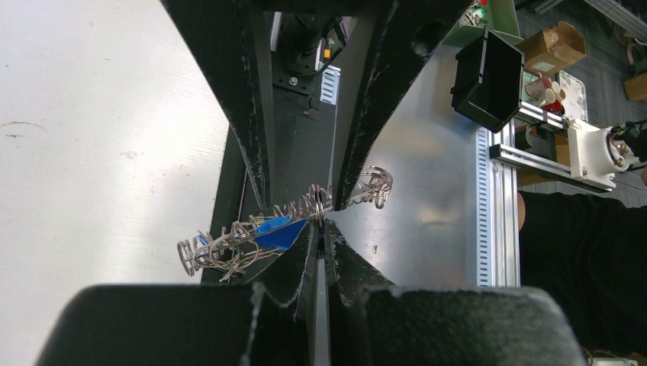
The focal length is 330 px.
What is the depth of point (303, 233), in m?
0.123
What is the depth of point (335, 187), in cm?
12.7
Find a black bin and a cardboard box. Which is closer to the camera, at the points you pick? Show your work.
Black bin: pixel (490, 88), depth ≈ 74.3 cm
Cardboard box: pixel (553, 49), depth ≈ 223.2 cm
Comparison: 74.3 < 223.2
Answer: black bin
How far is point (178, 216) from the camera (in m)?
0.433
